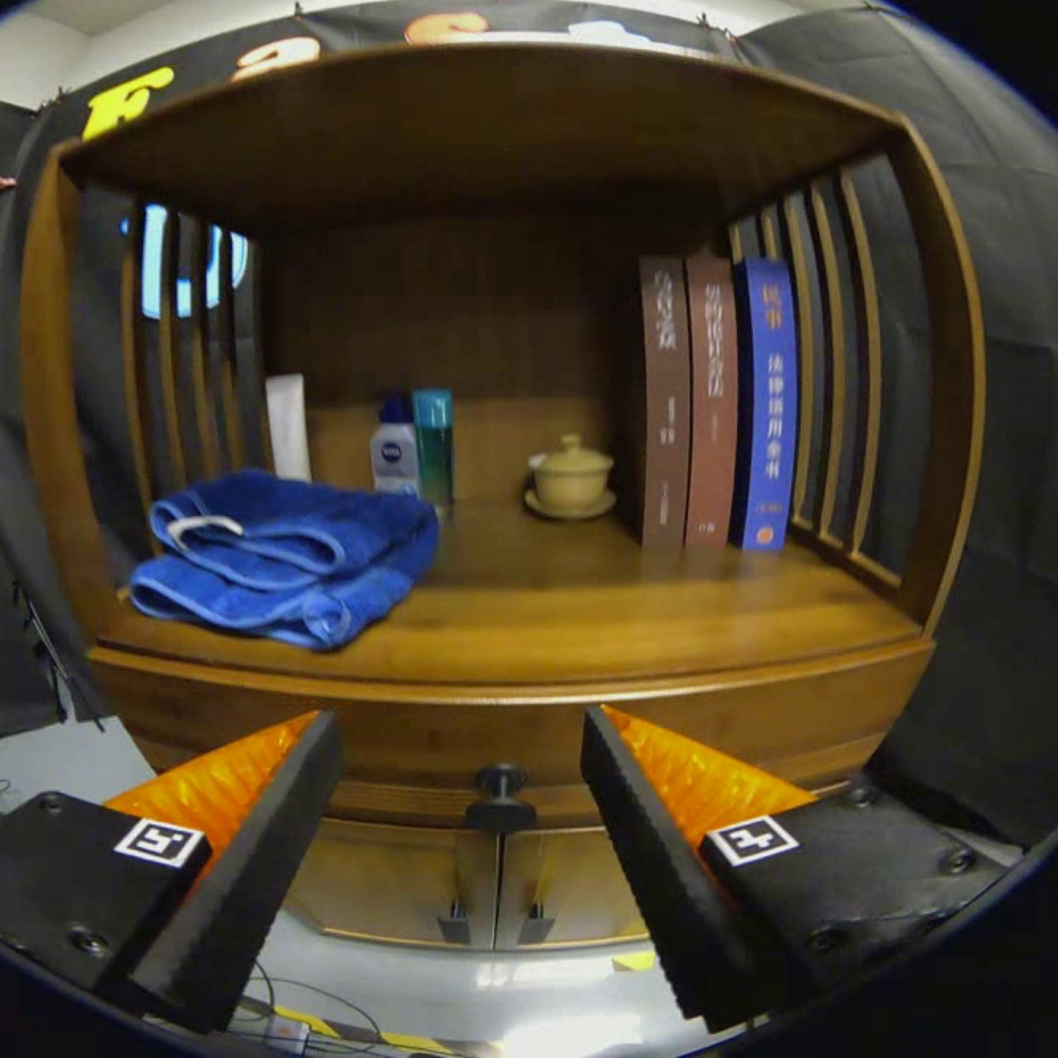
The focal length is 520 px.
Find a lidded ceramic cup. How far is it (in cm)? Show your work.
Pixel: (571, 475)
Endpoints: (528, 477), (609, 477)
Size in pixels = 609 - 528 = 81 px
Physical size ~ 7.6 cm
Depth = focal length * physical size / size in pixels = 520 * 7.6 / 81 = 48.8 cm
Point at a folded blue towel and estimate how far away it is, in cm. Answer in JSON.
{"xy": [286, 553], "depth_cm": 30.2}
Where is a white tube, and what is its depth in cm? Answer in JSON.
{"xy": [289, 426], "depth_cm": 49.2}
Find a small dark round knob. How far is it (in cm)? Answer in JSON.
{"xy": [499, 785], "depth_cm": 23.5}
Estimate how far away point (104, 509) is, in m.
0.960
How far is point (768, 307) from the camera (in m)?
0.320
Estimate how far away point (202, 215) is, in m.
0.361
